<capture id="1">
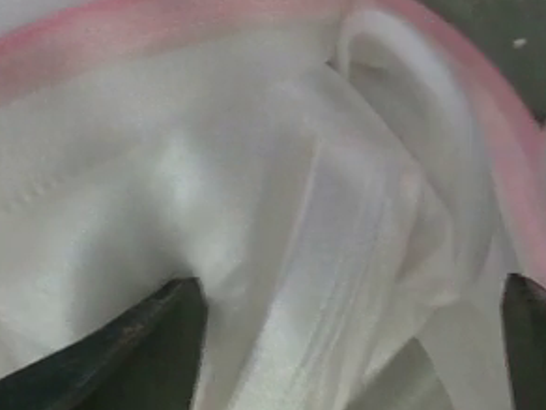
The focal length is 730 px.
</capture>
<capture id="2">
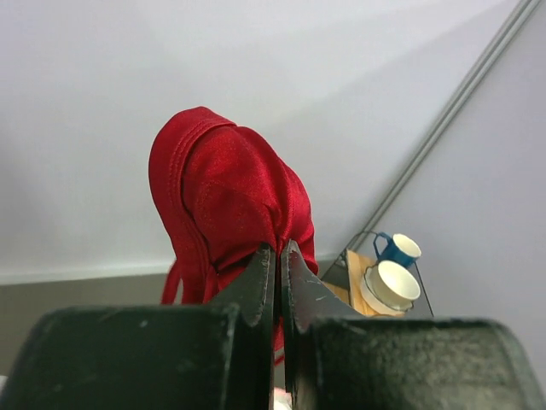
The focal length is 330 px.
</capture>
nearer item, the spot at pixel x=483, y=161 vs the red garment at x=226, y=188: The red garment at x=226, y=188
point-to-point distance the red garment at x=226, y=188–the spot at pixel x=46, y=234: 28.7 inches
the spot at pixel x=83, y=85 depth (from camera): 21.5 inches
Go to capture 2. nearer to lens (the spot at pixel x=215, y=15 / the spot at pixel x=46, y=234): The spot at pixel x=215, y=15
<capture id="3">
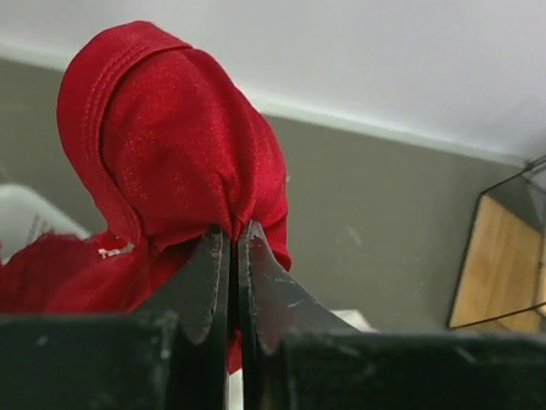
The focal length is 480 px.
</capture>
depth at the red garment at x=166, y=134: 5.0 inches
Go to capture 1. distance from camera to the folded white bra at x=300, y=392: 5.6 inches
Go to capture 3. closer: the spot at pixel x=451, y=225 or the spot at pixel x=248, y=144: The spot at pixel x=248, y=144
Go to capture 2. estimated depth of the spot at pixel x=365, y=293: 32.1 inches
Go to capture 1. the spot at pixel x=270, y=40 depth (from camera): 5.6 inches
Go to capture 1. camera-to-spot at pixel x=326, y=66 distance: 5.9 inches
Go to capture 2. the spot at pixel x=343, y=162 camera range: 36.7 inches
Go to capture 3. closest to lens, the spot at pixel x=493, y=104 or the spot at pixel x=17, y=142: The spot at pixel x=17, y=142
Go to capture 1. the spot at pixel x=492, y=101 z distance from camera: 7.6 inches
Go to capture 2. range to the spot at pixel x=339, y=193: 39.7 inches
